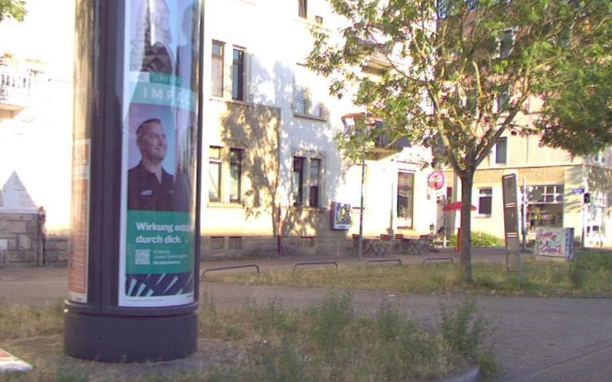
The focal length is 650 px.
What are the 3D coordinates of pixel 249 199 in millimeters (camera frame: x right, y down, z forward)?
(-1965, 285, 22315)

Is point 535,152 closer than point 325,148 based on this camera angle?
No

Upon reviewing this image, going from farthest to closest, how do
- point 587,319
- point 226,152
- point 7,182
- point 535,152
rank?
point 535,152 → point 226,152 → point 7,182 → point 587,319

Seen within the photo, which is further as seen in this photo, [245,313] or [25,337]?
[245,313]

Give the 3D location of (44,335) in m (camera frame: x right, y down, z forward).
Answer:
(-3.21, 1.70, 7.55)

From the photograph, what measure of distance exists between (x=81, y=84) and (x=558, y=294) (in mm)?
11639

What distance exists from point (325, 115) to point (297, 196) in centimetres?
320

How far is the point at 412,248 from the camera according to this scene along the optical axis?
29.7 m

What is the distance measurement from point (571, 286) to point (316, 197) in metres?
11.5

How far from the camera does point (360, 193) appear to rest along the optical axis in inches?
1082

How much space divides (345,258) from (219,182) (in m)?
5.32

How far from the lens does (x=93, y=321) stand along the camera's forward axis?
6455 millimetres

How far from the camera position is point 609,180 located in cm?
4654

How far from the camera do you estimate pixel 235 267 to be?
59.9ft

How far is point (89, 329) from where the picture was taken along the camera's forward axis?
650 cm

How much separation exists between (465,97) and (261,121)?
22.5 feet

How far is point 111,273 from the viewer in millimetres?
6452

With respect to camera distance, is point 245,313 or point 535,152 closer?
point 245,313

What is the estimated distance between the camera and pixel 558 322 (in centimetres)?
1088

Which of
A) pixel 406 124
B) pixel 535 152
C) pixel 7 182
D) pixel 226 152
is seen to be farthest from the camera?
pixel 535 152

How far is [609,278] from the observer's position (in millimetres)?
17662

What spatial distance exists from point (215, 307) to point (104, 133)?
3805 millimetres

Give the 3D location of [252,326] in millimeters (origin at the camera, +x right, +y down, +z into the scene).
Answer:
(-697, 1704, 8456)
